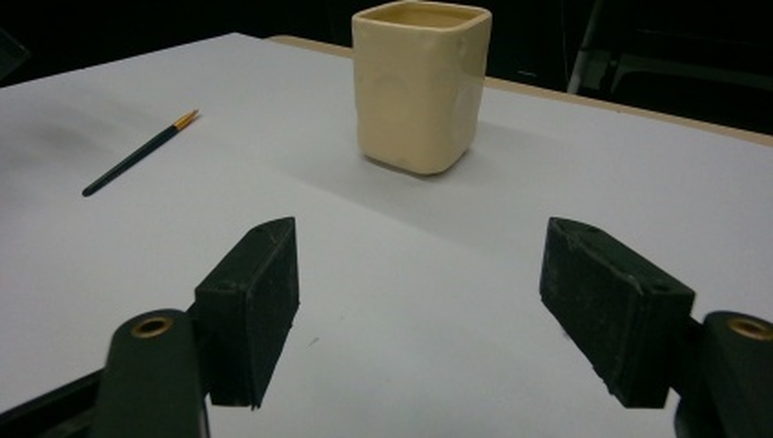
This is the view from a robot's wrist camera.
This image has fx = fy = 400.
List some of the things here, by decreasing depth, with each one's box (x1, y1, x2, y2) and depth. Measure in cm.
black paintbrush: [82, 110, 199, 197]; 39.1 cm
beige ceramic cup: [352, 0, 492, 175]; 25.8 cm

